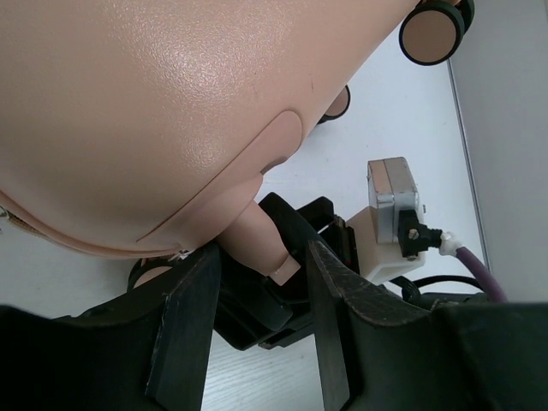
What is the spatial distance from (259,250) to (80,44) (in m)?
0.103

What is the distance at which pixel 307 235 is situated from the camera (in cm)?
18.8

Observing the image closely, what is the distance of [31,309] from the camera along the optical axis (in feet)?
0.847

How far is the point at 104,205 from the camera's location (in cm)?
11.6

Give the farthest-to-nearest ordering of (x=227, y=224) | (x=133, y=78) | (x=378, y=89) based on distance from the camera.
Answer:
(x=378, y=89)
(x=227, y=224)
(x=133, y=78)

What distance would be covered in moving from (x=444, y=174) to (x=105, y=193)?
62.2 centimetres

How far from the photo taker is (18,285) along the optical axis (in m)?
0.256

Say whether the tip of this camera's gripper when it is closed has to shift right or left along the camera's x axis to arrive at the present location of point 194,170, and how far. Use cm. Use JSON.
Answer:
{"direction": "left", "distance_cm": 2.2}

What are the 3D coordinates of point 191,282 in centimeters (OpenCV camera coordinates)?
(-2.4, 2.1, 9.6)

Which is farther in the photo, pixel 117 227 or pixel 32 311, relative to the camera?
pixel 32 311

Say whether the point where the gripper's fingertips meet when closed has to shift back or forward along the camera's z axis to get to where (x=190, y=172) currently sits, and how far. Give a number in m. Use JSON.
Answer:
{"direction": "back", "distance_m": 0.034}

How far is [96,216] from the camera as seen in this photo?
119 millimetres

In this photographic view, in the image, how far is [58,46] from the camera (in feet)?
0.314

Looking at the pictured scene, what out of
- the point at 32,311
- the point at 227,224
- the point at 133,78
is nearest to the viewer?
the point at 133,78

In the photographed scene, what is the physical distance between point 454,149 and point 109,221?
67.0 centimetres

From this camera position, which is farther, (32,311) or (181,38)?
(32,311)

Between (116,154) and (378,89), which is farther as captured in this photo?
(378,89)

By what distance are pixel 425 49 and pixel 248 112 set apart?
25.2 cm

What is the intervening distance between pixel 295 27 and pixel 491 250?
738 millimetres

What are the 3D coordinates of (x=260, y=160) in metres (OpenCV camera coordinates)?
(-0.006, -0.019, 0.130)

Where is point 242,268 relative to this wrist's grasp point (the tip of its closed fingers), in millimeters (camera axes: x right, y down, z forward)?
(-12, 15, 31)

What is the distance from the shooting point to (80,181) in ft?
0.360

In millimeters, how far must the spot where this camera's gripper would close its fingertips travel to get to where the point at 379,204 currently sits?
81

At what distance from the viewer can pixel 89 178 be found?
109 millimetres

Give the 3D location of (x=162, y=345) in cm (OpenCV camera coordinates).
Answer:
(-2.5, 2.9, 7.2)

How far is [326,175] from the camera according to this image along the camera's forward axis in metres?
0.448

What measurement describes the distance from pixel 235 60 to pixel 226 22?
0.014m
